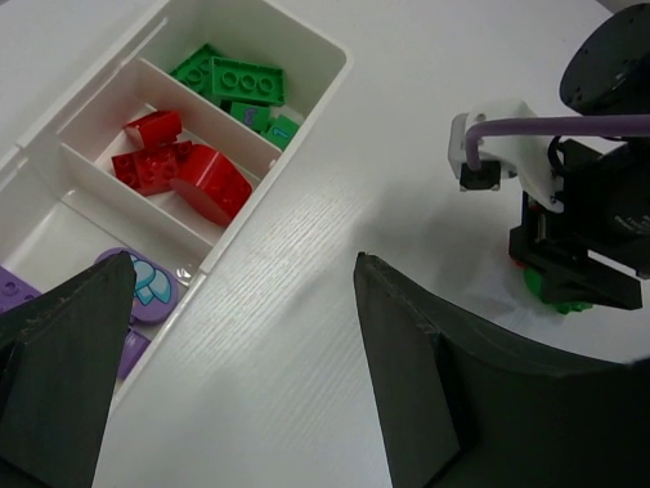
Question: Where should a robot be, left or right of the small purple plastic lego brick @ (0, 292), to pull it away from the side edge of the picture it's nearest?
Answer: right

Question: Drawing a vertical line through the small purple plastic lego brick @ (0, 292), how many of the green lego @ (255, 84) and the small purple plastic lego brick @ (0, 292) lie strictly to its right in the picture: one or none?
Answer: one

